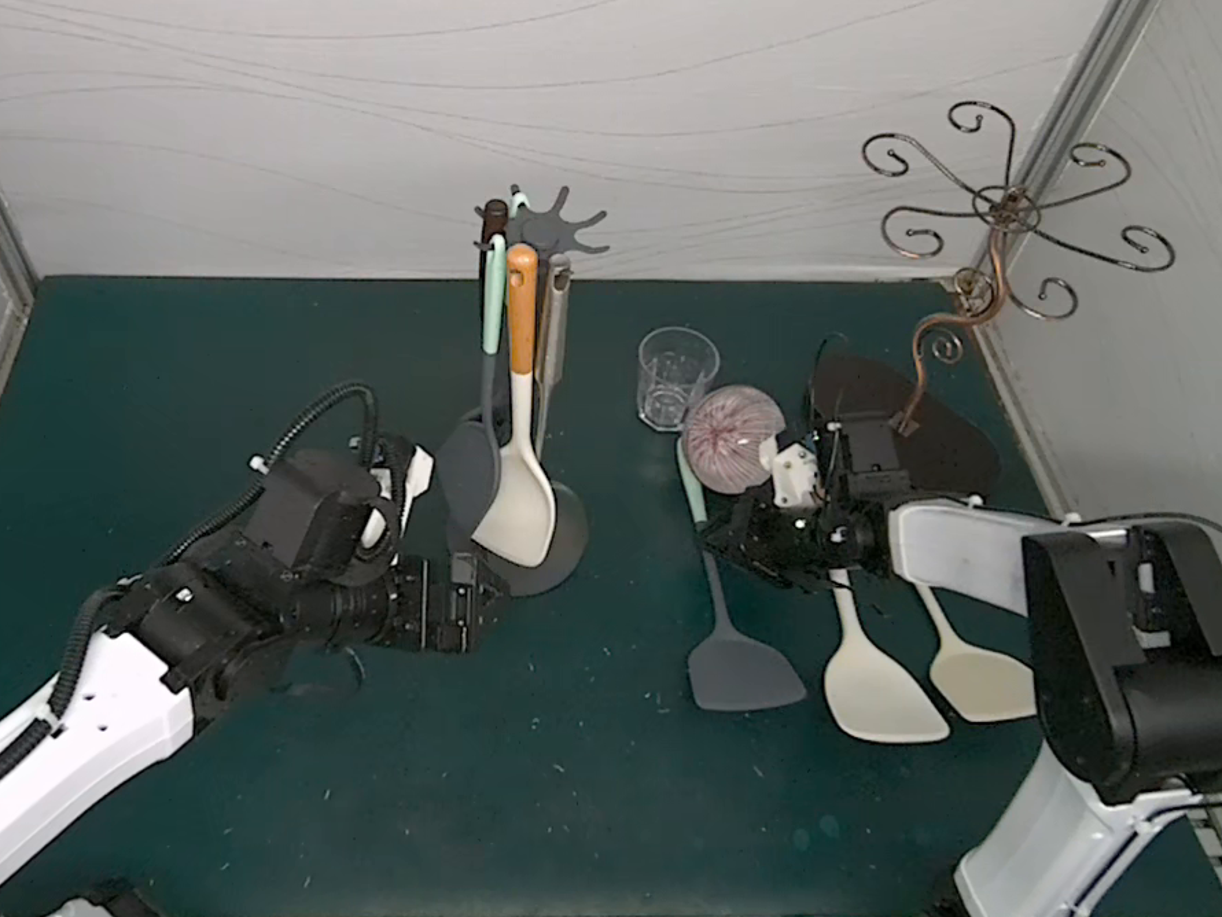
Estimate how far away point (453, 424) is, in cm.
92.6
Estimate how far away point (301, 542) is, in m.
0.574
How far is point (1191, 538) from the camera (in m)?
0.533
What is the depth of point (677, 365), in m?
1.104
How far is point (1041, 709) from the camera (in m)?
0.542
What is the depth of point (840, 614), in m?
0.949
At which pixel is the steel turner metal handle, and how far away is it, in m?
(555, 287), 0.704 m
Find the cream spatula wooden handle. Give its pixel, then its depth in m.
(869, 693), 0.887 m
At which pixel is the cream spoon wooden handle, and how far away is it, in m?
(521, 529), 0.895 m
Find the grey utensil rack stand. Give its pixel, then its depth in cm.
(549, 231), 71.5 cm
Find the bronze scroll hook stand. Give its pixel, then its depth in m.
(989, 192), 0.867 m
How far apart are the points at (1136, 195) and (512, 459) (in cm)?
58.1
